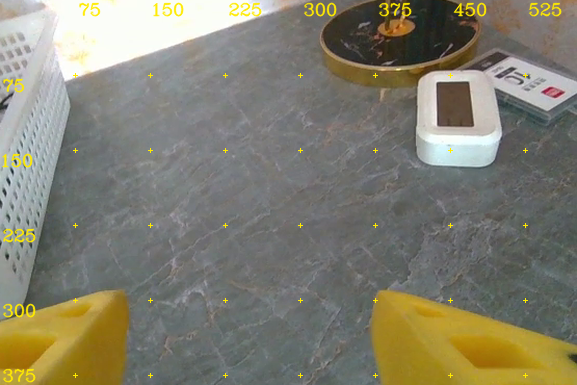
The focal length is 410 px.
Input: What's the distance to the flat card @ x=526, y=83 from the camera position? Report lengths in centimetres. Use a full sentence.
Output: The distance from the camera to the flat card @ x=526, y=83 is 32.6 centimetres.
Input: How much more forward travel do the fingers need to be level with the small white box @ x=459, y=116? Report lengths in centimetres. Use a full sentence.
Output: Counting only the direction the gripper points, the small white box @ x=459, y=116 is ahead of the jaw tips by 21.2 centimetres.
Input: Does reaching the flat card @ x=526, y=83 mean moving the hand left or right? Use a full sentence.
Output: Relative to the gripper, the flat card @ x=526, y=83 is on the right.
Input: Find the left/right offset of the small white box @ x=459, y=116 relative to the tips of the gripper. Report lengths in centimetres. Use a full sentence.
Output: The arm's lateral step to align the jaws with the small white box @ x=459, y=116 is 15.3 centimetres to the right.
